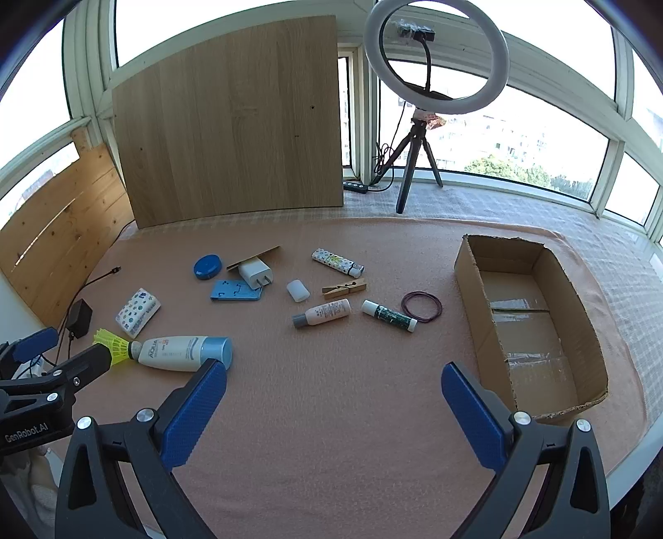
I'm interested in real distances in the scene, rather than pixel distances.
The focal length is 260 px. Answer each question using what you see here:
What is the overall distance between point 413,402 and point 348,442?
0.256ft

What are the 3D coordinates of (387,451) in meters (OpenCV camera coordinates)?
(0.052, 0.156, 0.205)

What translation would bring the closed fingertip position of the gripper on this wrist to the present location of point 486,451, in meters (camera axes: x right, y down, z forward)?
(0.049, 0.017, -0.070)

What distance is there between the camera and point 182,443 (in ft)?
0.204

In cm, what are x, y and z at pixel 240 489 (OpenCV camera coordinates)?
(-8.9, 19.6, 17.8)

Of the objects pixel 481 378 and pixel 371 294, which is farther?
pixel 371 294

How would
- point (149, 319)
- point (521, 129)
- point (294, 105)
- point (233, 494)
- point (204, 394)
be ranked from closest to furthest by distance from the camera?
point (204, 394) < point (233, 494) < point (149, 319) < point (294, 105) < point (521, 129)

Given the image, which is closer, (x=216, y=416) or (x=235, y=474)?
(x=235, y=474)

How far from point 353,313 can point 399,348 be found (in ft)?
0.243

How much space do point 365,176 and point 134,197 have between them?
585mm

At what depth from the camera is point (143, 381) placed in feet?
0.834

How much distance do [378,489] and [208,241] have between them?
0.478m

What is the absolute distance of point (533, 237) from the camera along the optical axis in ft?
1.361

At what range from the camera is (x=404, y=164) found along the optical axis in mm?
576

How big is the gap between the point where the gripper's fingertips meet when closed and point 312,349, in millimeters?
164

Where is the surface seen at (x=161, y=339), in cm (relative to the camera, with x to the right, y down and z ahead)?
(-22.2, 6.7, 27.4)

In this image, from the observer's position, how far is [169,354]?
0.841ft

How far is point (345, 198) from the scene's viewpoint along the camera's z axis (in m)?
0.524

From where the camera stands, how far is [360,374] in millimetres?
263

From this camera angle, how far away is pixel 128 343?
0.268 meters

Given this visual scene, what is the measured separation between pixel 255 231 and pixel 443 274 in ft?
1.100

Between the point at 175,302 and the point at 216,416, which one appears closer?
the point at 216,416

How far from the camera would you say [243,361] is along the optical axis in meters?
0.279

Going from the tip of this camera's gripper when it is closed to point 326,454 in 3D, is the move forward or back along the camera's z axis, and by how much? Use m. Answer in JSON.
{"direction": "forward", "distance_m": 0.078}

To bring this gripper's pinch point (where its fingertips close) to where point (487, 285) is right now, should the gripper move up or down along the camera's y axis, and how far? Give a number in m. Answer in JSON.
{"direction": "up", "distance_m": 0.039}

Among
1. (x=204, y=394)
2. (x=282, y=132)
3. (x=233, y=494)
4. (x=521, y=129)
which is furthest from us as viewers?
(x=521, y=129)

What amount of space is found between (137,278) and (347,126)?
56.2cm
